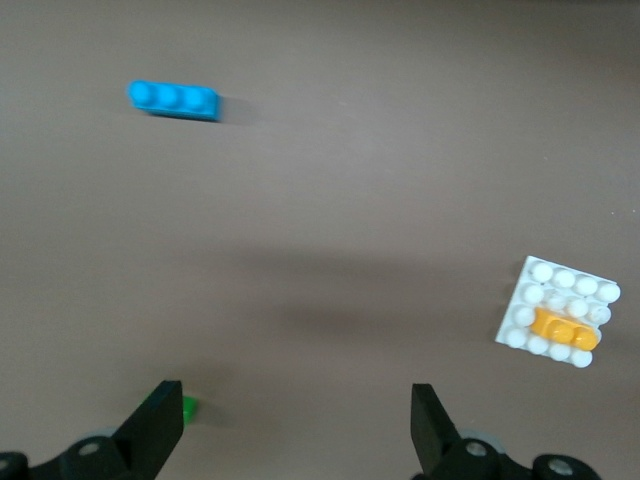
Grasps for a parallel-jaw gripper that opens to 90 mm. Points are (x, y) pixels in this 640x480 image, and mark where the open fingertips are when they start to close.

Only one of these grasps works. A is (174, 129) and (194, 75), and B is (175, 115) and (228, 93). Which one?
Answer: A

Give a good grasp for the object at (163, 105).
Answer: [[178, 123], [179, 81]]

